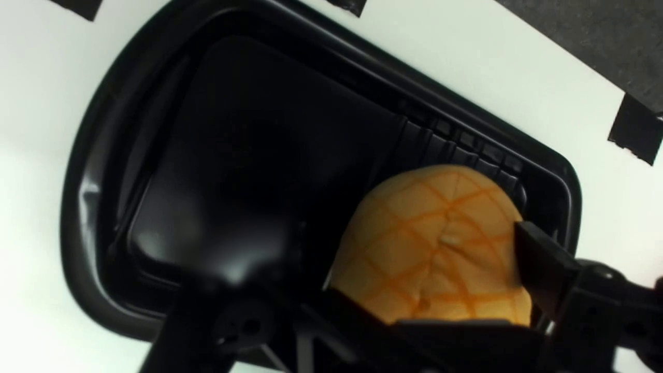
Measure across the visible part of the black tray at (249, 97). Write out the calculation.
True size ≈ 18.1 cm
Opposite edges: (64, 190), (475, 106)
Apparent size = sqrt((475 - 64)^2 + (190 - 106)^2) = 419 px
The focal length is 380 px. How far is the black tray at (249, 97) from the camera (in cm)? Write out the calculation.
Distance from the camera = focal length * true size / apparent size = 380 * 18.1 / 419 = 16.4 cm
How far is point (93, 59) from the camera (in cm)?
16.2
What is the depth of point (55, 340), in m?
0.173
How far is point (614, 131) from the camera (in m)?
0.255
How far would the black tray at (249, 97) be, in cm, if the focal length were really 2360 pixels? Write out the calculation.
Distance from the camera = focal length * true size / apparent size = 2360 * 18.1 / 419 = 101.9 cm
